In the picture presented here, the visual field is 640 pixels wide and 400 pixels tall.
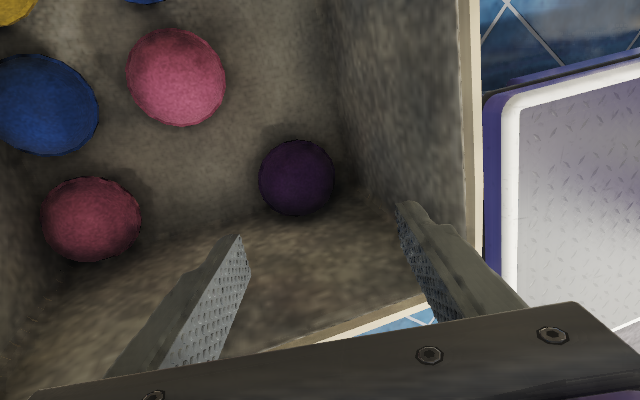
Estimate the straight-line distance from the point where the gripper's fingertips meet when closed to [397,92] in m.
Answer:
0.098

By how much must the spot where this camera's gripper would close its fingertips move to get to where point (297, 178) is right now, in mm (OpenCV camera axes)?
(-17, -36, 86)

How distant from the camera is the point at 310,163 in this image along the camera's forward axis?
10.84 inches

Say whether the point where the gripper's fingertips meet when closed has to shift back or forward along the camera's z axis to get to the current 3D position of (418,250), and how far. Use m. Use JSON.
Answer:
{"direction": "back", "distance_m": 0.053}

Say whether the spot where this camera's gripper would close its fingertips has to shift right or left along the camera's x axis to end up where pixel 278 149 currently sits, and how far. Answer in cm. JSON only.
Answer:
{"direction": "left", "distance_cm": 3.2}

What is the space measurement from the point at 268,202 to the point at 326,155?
0.060 metres

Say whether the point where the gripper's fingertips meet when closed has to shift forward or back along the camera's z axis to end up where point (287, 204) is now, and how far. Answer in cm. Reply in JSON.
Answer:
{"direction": "forward", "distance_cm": 9.6}

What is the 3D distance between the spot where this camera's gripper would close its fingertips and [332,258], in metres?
0.057

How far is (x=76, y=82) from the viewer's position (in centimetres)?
23.2

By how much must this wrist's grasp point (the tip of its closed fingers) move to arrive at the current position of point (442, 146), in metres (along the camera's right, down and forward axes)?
(0.061, -0.047, 0.001)

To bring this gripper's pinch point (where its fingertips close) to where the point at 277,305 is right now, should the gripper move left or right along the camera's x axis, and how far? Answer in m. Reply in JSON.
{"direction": "left", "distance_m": 0.024}

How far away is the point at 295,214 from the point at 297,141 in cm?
5.7

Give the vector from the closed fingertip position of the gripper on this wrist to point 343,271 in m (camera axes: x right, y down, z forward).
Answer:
(0.014, 0.023, 0.037)

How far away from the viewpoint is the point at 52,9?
247 mm

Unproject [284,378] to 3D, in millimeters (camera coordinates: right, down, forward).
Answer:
(-6, 32, 66)

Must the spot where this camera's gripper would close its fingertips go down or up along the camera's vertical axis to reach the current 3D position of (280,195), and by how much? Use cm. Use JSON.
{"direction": "up", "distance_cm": 2.4}

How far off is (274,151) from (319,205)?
0.054m

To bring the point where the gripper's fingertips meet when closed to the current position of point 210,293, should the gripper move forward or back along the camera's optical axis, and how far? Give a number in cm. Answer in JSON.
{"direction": "back", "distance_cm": 5.1}

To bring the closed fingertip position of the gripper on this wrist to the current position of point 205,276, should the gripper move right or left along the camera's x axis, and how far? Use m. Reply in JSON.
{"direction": "left", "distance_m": 0.044}

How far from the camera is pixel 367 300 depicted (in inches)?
7.61
